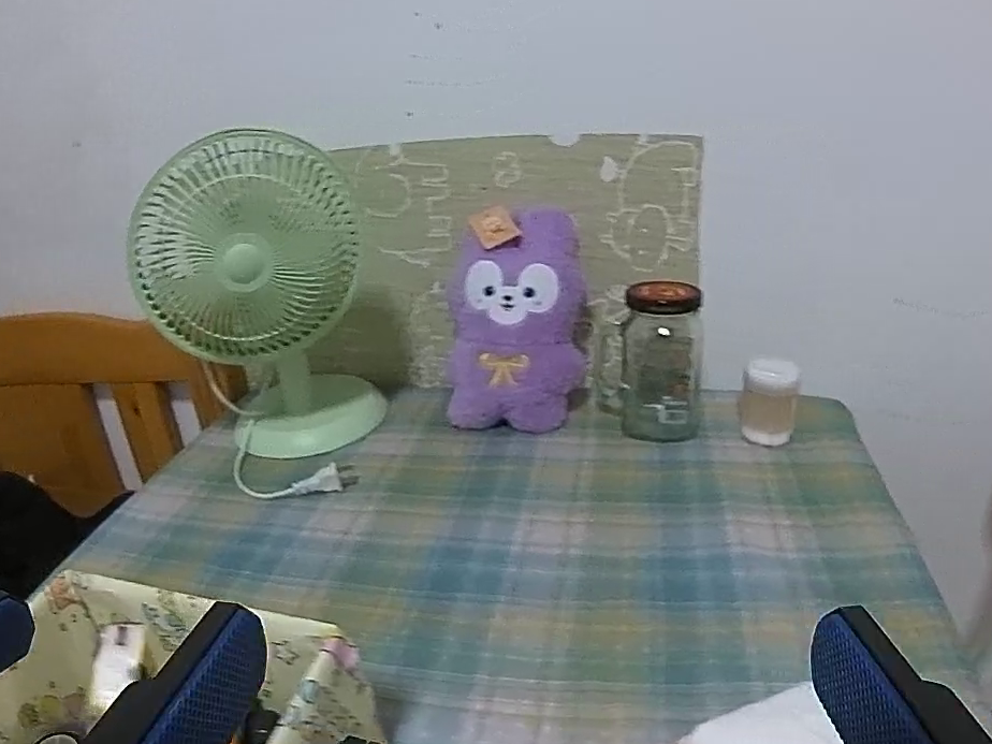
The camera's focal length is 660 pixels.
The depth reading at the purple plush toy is 25 inches.
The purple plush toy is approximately 5 inches in width.
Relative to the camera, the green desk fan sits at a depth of 19 inches.
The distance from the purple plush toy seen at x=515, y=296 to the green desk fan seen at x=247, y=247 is 10 inches.
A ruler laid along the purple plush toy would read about 9 inches.
